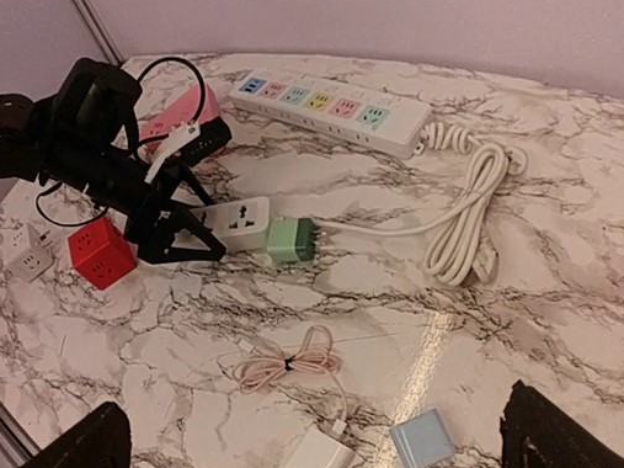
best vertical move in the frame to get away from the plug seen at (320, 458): up
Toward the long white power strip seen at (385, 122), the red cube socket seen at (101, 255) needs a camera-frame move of 13.3 inches right, 6.3 inches up and 1.5 inches forward.
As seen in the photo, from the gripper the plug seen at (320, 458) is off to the right.
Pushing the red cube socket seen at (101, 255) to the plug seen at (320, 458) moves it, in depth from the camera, closer
